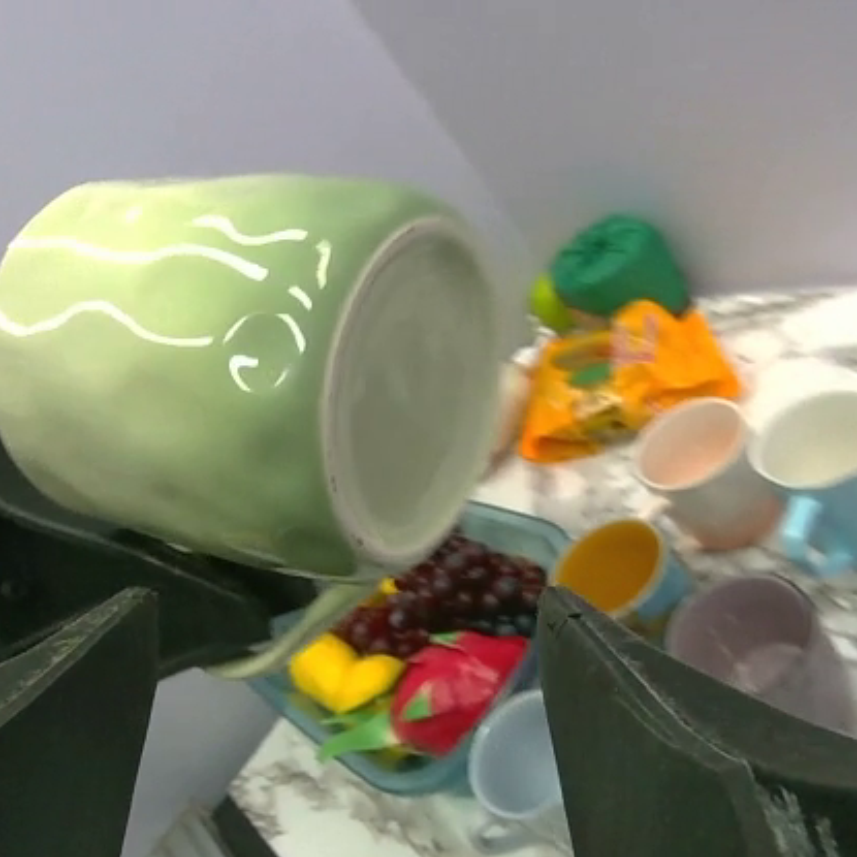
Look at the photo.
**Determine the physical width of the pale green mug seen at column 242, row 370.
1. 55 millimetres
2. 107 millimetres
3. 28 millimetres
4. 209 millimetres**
2

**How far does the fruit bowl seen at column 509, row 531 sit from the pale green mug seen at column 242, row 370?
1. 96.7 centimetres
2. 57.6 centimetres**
2

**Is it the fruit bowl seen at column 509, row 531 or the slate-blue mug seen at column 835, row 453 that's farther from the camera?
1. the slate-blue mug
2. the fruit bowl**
2

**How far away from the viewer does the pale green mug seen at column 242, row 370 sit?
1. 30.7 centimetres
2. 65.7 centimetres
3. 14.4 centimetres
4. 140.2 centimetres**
3

